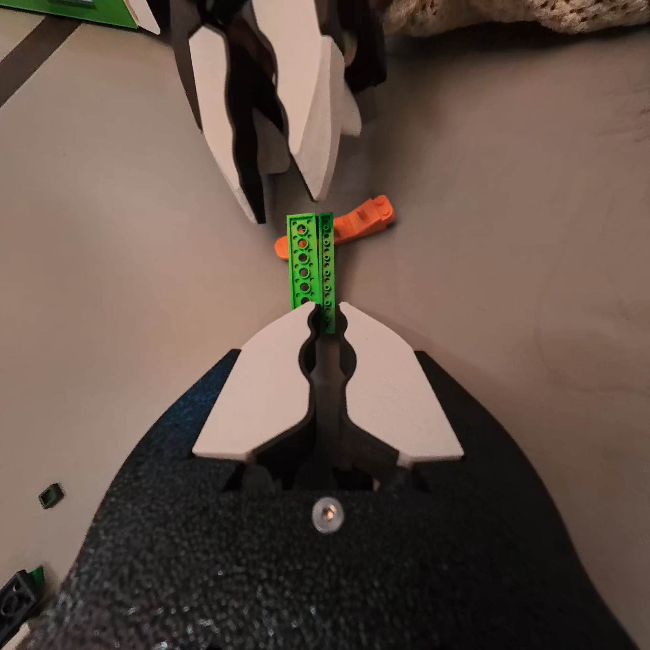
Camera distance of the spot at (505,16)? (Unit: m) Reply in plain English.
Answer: That's 0.186 meters.
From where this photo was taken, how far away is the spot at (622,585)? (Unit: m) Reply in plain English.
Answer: About 0.107 meters from the camera.
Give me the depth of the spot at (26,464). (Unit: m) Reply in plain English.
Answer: 0.141 meters or so.
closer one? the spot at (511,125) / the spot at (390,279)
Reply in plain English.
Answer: Closer: the spot at (390,279)
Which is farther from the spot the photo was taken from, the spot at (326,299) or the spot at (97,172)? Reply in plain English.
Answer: It would be the spot at (97,172).
